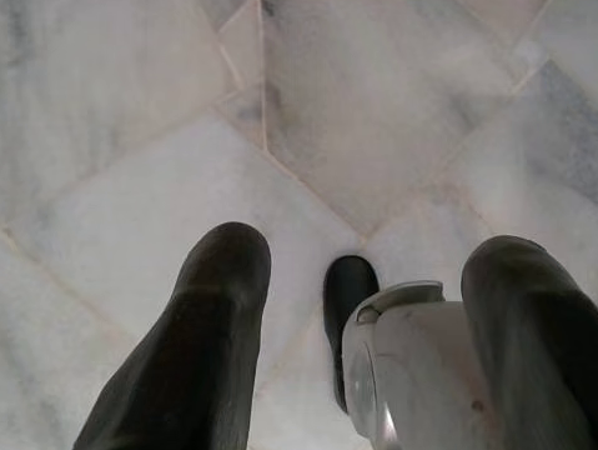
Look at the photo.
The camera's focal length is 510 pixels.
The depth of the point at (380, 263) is 64 cm.
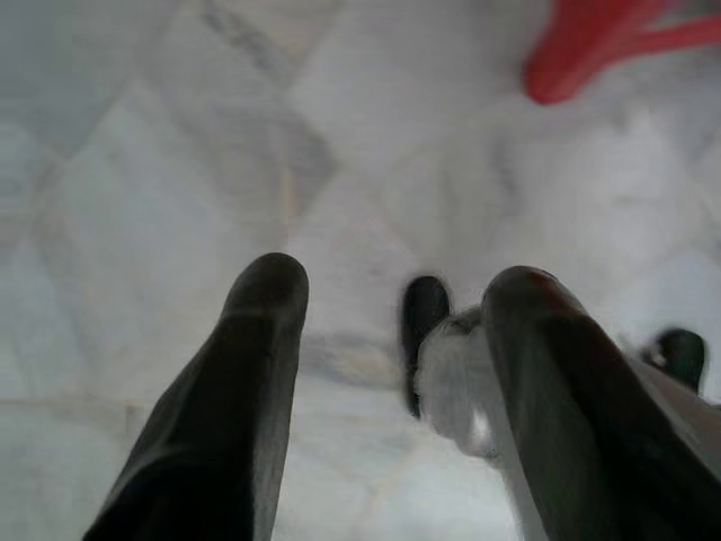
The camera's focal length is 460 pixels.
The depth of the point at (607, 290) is 64 cm.
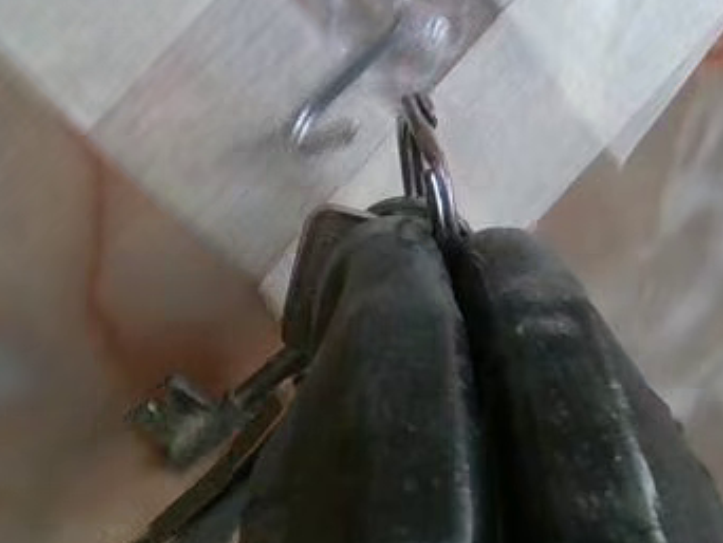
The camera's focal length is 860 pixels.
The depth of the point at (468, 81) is 12 cm.
